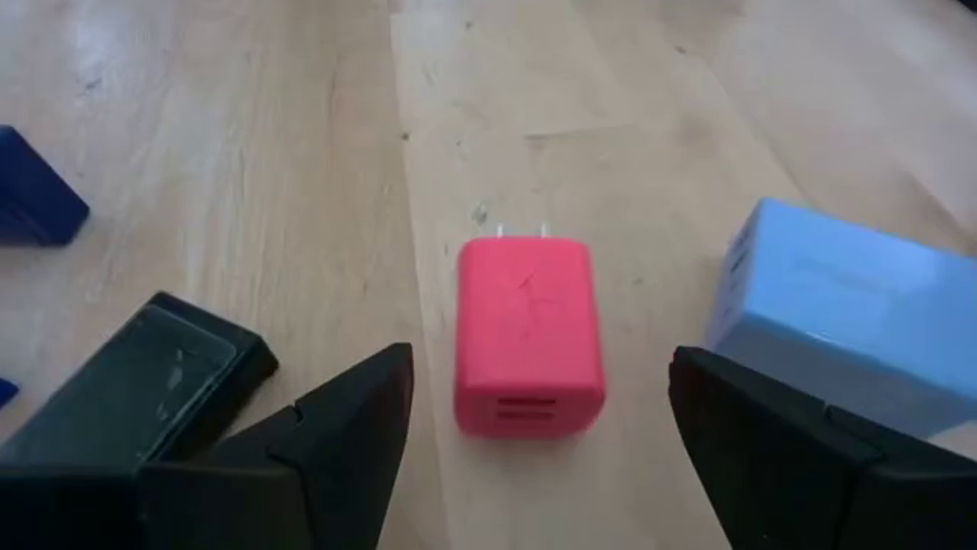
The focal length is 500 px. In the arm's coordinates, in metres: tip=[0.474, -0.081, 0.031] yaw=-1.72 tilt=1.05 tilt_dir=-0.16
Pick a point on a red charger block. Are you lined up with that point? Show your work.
Red charger block: pixel (530, 368)
Spot straight below the gripper: (538, 362)
Gap right in the image ~ -0.003 m
Gap up in the image ~ -0.008 m
Image right, in the arm's axes = (cos(yaw), sin(yaw)) = (cos(-1.72), sin(-1.72)) = (-0.149, -0.989)
Image up, in the arm's axes = (-sin(yaw), cos(yaw)) = (0.989, -0.149)
Move = gap right * image right + gap up * image up = -0.003 * (-0.149, -0.989) + (-0.008) * (0.989, -0.149) = (-0.007, 0.004) m
Target = tip + move = (0.474, -0.081) + (-0.007, 0.004) = (0.467, -0.077) m
Distance to move = sqrt((-0.007)**2 + 0.004**2) = 0.008 m
Lined up (within 0.02 m)? 0.008 < 0.02, so yes
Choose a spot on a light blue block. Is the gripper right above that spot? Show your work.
Light blue block: pixel (846, 312)
Spot straight below the gripper: (538, 362)
Gap right in the image ~ 0.072 m
Gap up in the image ~ 0.011 m
Image right, in the arm's axes = (cos(yaw), sin(yaw)) = (cos(-1.72), sin(-1.72)) = (-0.149, -0.989)
Image up, in the arm's axes = (-sin(yaw), cos(yaw)) = (0.989, -0.149)
Move = gap right * image right + gap up * image up = 0.072 * (-0.149, -0.989) + 0.011 * (0.989, -0.149) = (0.000, -0.073) m
Target = tip + move = (0.474, -0.081) + (0.000, -0.073) = (0.474, -0.154) m
Distance to move = sqrt(0.000**2 + (-0.073)**2) = 0.073 m
Lined up (within 0.02 m)? 0.073 >= 0.02, so no
